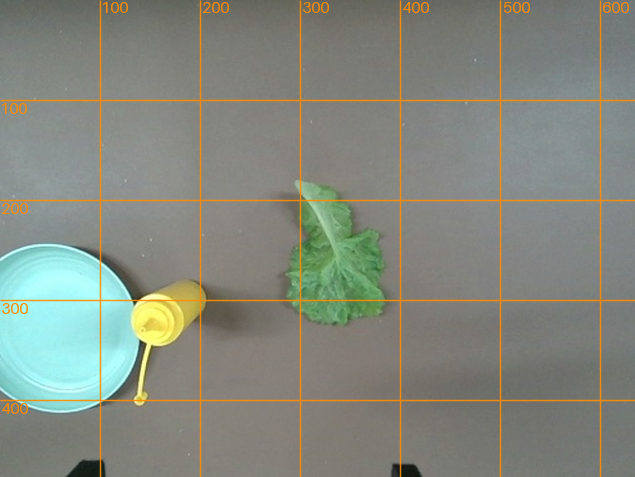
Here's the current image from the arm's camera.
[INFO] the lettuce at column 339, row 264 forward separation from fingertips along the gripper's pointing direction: 0.39 m
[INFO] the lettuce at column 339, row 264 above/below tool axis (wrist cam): 0.05 m up
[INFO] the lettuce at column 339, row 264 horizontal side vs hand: right
